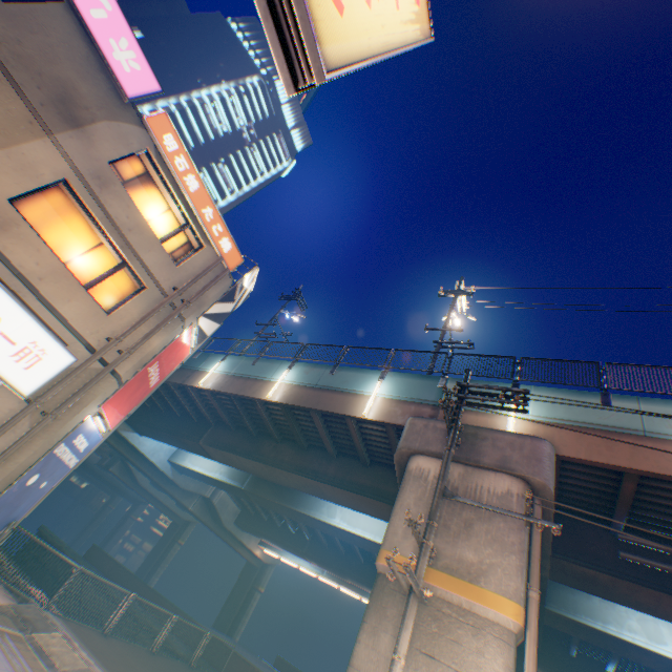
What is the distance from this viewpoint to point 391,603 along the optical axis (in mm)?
7711

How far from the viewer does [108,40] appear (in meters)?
10.1

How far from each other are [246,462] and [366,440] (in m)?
7.88

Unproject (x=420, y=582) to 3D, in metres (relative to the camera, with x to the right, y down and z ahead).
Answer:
(1.61, 4.68, 6.38)

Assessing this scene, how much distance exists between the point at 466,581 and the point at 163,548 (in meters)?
51.1

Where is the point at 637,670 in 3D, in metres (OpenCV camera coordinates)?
(16.27, 18.02, 18.11)

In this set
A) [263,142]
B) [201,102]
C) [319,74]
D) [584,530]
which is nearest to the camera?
[319,74]

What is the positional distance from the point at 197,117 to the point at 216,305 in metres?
42.1

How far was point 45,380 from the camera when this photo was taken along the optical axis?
30.1ft

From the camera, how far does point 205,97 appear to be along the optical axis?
147 feet

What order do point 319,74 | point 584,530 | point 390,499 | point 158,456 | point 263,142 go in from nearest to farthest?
point 319,74, point 584,530, point 390,499, point 158,456, point 263,142

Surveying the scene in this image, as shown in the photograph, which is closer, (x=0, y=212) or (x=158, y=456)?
(x=0, y=212)

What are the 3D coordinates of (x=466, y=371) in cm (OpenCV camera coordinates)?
(387, 104, 995)

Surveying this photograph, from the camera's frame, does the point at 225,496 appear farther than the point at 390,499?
Yes

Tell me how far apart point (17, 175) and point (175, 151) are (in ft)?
16.2

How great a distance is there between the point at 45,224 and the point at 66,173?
5.13 ft

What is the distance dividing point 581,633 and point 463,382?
13.6 meters

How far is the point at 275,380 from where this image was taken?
16.6 m

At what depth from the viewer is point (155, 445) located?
87.2ft

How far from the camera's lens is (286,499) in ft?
70.0

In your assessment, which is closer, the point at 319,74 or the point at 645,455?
the point at 319,74

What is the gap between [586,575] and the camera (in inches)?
419

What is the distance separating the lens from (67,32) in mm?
9461
